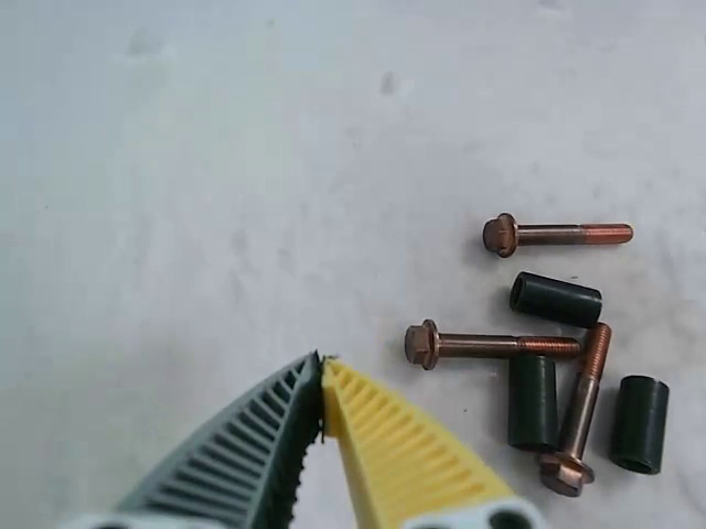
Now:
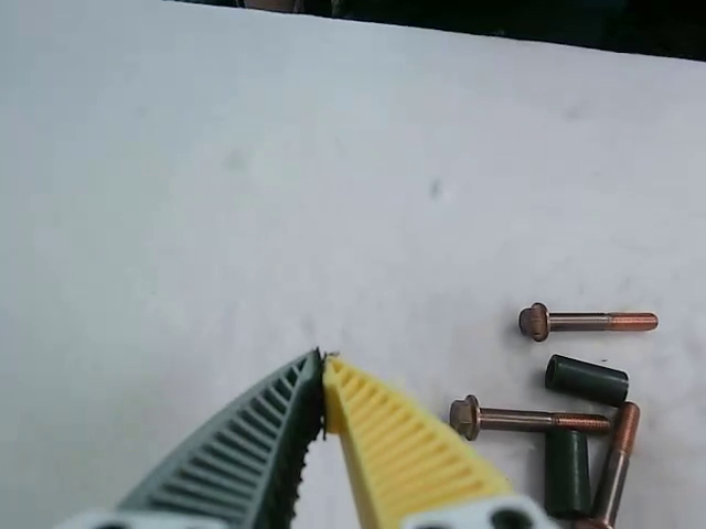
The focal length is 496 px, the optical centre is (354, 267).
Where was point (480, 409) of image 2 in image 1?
[439, 335]
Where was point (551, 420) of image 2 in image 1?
[516, 344]
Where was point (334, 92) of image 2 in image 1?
out of view
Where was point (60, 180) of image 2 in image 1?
out of view
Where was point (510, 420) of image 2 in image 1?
[471, 346]
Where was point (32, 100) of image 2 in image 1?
out of view
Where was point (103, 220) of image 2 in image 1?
out of view
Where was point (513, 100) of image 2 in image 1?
out of view
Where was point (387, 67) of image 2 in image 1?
out of view
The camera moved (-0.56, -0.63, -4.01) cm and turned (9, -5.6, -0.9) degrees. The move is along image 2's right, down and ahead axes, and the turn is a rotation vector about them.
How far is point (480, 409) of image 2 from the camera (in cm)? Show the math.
Match in image 1: (439, 335)
Lens distortion: small
With the camera's turn undone = (439, 335) rotated by (-9, 5.6, 0.9) degrees = (492, 421)
Disparity in x = 492 - 480 = 12 px
Pixels from centre = 492 - 354 = 138 px
Depth = (focal length * move right - pixels from centre * move ahead) / disparity = (496 * (-0.56) - 138 * (-4.01)) / 12 = (-277.76 - (-553.38)) / 12 = 275.62 / 12 = 23.0 cm
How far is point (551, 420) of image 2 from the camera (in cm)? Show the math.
Match in image 1: (516, 344)
Lens distortion: small
With the camera's turn undone = (516, 344) rotated by (-9, 5.6, 0.9) degrees = (577, 434)
Disparity in x = 577 - 551 = 26 px
Pixels from centre = 577 - 354 = 223 px
Depth = (focal length * move right - pixels from centre * move ahead) / disparity = (496 * (-0.56) - 223 * (-4.01)) / 26 = (-277.76 - (-894.23)) / 26 = 616.47 / 26 = 23.7 cm
